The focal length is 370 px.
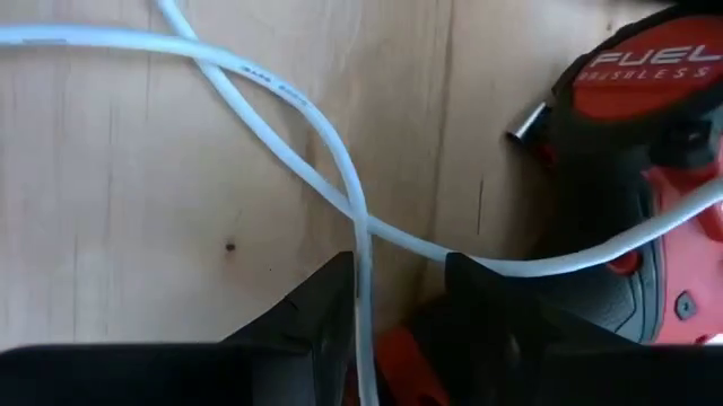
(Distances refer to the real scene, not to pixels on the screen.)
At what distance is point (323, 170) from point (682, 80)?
0.100 m

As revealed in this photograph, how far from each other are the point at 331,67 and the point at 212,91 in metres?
0.037

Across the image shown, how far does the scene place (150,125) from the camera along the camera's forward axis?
0.105m

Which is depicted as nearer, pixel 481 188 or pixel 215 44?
pixel 215 44

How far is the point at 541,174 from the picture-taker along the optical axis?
141 mm

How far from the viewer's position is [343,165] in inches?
4.61

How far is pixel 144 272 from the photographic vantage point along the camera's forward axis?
110 mm

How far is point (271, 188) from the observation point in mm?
116

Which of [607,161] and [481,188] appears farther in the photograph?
[481,188]

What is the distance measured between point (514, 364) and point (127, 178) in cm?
11.1

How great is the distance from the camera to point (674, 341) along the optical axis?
0.110 m

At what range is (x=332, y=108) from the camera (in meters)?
0.118

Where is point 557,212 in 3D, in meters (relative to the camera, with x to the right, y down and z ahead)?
(0.060, 0.003, 0.116)

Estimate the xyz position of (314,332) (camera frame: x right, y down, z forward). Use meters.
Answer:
(-0.009, 0.021, 0.060)

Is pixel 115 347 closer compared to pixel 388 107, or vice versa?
pixel 115 347

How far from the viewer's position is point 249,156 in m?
0.113

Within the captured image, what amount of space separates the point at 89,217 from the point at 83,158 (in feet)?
0.055

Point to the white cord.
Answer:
(329, 134)
